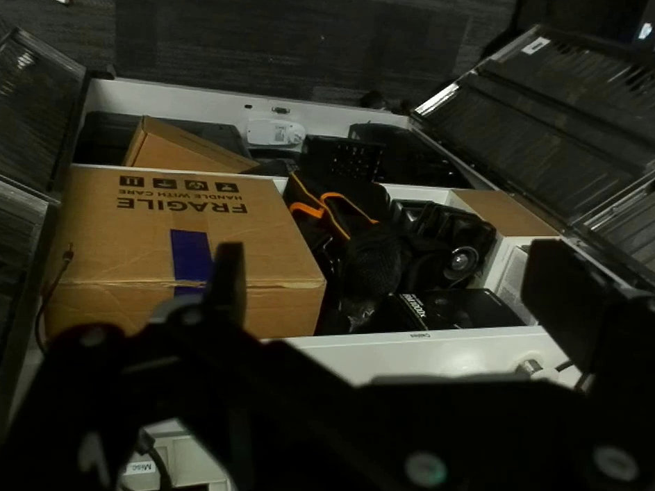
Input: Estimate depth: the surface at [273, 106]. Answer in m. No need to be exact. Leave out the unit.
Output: 0.95
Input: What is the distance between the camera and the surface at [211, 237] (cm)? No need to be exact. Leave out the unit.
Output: 59
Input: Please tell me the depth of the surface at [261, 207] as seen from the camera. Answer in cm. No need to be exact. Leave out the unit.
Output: 67
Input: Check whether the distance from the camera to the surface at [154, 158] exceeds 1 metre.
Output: no
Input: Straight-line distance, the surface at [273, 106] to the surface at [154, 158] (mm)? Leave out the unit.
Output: 273
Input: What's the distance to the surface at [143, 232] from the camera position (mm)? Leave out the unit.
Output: 572
